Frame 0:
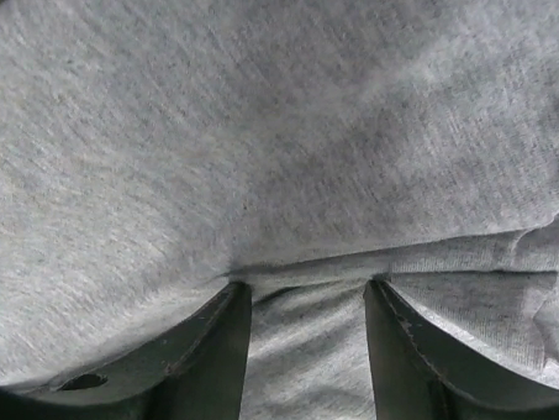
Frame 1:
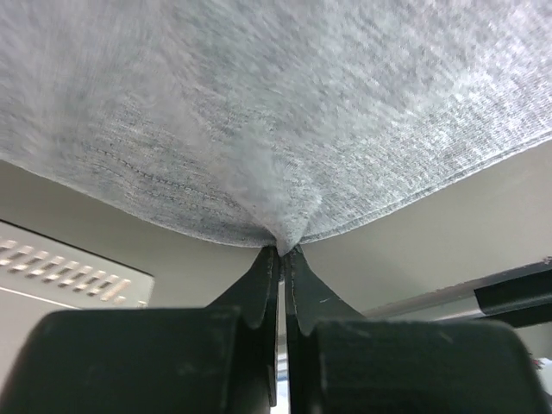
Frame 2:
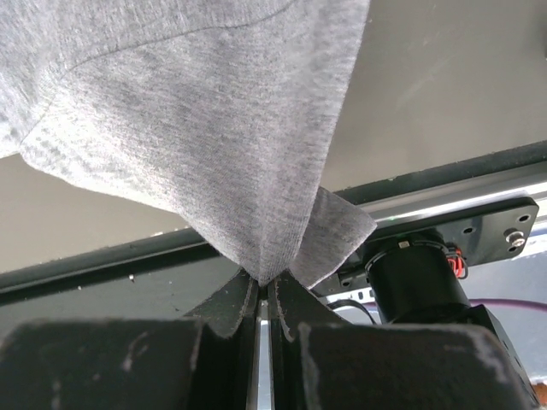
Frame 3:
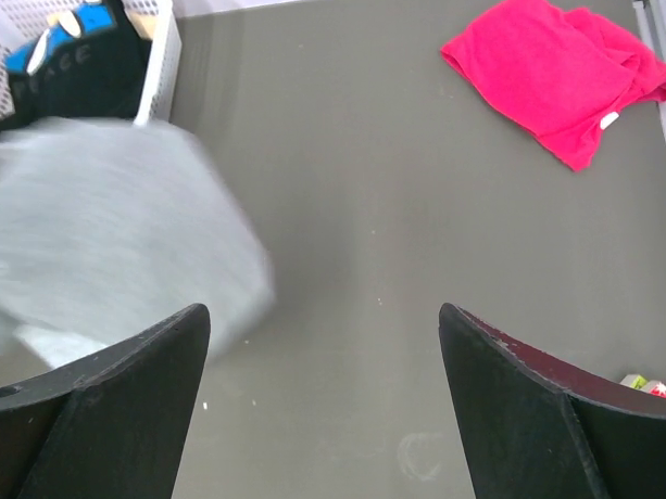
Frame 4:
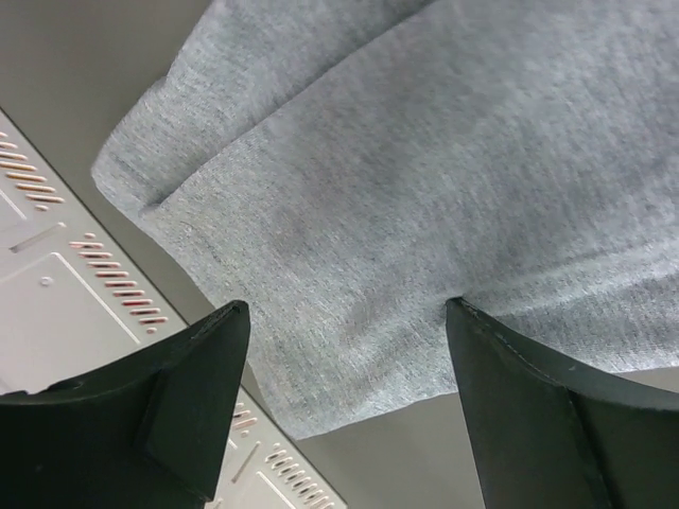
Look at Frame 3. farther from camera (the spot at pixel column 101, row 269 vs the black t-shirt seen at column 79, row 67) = The black t-shirt seen at column 79, row 67.
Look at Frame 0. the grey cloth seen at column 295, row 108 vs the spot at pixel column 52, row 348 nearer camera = The grey cloth seen at column 295, row 108.
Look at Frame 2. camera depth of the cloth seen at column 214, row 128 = 16.9 centimetres.
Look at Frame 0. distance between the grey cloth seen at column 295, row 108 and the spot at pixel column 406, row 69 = 2.6 centimetres.
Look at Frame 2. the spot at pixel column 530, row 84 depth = 18.2 centimetres.
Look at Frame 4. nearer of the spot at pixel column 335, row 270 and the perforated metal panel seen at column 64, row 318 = The spot at pixel column 335, row 270.
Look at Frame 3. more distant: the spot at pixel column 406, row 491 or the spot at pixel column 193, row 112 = The spot at pixel column 193, row 112.
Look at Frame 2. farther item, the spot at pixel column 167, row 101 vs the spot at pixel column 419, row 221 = The spot at pixel column 419, row 221.
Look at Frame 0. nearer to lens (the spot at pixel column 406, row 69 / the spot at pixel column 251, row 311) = The spot at pixel column 406, row 69.
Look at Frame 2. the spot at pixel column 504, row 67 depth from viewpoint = 17.4 centimetres.
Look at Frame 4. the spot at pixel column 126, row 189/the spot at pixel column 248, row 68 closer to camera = The spot at pixel column 248, row 68.
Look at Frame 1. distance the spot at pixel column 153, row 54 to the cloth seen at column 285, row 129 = 3.9 centimetres.
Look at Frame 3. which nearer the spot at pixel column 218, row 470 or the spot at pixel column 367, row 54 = The spot at pixel column 218, row 470.
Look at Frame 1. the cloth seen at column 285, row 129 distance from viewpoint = 9.8 centimetres.
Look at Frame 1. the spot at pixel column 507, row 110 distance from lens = 8.8 centimetres.
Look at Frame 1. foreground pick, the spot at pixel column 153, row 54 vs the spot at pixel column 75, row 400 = The spot at pixel column 75, row 400.
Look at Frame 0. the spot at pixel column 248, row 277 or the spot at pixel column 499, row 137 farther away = The spot at pixel column 248, row 277.
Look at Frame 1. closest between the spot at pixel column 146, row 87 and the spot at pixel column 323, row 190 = The spot at pixel column 146, row 87.
